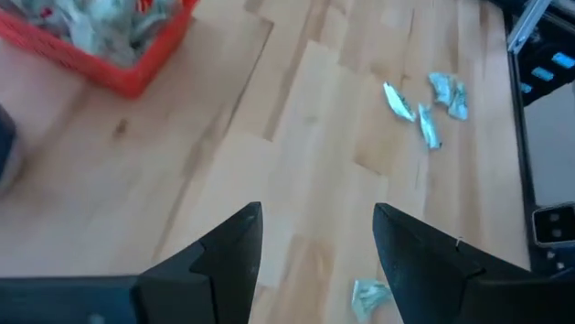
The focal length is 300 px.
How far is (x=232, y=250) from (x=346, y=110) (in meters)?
0.288

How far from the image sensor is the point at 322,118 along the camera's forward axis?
32.1 cm

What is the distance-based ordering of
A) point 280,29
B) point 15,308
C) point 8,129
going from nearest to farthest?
point 15,308 < point 8,129 < point 280,29

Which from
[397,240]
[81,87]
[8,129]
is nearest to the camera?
[397,240]

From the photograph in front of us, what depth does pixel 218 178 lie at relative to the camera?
0.263 metres

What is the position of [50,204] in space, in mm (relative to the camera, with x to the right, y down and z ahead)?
(-176, 32, 220)

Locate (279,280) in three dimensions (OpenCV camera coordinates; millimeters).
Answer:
(-7, 98, 244)

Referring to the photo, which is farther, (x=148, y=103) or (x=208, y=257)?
(x=148, y=103)

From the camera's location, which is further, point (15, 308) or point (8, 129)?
point (8, 129)

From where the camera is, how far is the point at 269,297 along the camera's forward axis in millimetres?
237

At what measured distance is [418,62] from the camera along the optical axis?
0.403 meters

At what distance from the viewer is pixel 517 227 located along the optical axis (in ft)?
1.110

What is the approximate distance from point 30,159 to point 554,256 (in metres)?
0.502

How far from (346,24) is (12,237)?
0.402 meters

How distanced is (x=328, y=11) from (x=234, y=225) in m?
0.383

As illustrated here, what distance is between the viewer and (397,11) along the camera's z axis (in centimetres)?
43.4

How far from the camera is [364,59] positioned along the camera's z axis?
375 millimetres

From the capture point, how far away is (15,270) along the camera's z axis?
0.200 metres

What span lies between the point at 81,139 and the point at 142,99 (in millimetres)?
60

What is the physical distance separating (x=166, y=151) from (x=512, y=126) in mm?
449

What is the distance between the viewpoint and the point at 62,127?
243 mm

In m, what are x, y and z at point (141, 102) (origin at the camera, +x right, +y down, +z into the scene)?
(-0.133, -0.054, 0.271)
